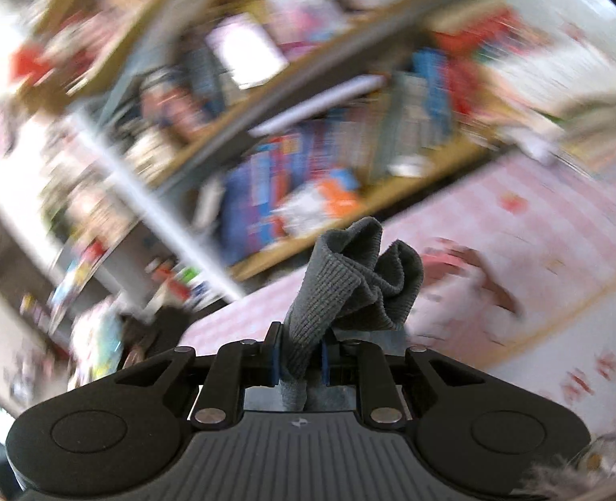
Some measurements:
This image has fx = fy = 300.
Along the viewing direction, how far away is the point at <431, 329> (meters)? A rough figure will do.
0.31 meters.

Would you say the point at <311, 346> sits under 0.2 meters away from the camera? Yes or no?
Yes.

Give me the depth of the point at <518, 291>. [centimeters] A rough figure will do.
27 centimeters.

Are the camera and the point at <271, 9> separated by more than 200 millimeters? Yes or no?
Yes.

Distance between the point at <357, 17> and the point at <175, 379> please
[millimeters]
536 millimeters.

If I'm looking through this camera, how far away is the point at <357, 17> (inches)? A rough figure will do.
15 inches.

